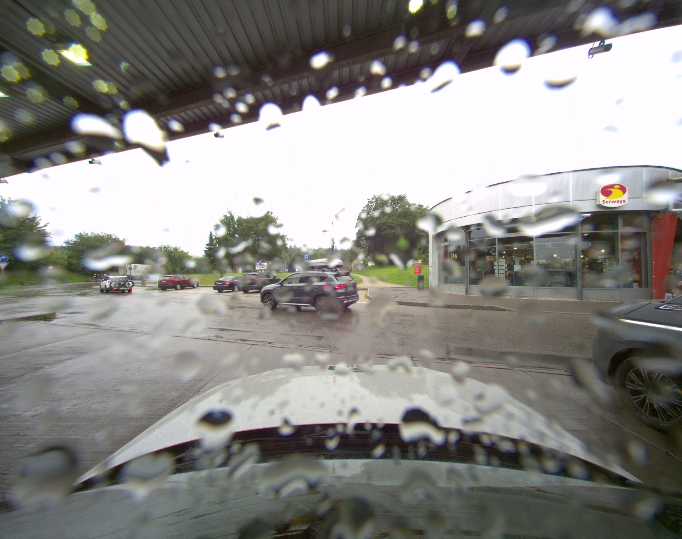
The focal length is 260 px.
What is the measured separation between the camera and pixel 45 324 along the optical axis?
7.74 metres

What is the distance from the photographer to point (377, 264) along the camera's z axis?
53.8 metres

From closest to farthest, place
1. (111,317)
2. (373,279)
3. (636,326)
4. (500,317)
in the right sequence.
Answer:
(636,326) → (500,317) → (111,317) → (373,279)

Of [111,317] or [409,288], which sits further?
[409,288]

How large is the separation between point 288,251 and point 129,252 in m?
51.2

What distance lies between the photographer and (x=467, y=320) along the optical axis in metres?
7.51

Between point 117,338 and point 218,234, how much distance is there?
49.1 m

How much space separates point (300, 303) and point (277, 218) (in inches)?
1940

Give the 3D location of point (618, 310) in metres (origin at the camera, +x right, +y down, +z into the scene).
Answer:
(2.93, 0.45, 2.74)

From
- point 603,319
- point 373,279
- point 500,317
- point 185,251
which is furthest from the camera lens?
point 185,251

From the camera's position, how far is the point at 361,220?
45.7m

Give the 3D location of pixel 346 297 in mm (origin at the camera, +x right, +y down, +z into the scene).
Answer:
(37, 1034, 9170)

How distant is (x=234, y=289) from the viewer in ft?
71.8

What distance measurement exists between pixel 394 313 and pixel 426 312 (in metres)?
1.11

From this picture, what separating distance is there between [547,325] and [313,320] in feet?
21.4

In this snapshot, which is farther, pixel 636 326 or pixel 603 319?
pixel 603 319

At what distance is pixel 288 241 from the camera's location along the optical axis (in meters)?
55.7

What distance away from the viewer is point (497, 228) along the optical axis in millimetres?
12589

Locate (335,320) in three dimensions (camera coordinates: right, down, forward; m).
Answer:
(-0.34, 1.60, 7.94)

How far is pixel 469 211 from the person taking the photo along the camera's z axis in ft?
44.1

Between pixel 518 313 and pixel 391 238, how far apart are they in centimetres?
3691

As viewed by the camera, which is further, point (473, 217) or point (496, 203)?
point (473, 217)

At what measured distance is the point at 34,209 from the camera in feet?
138
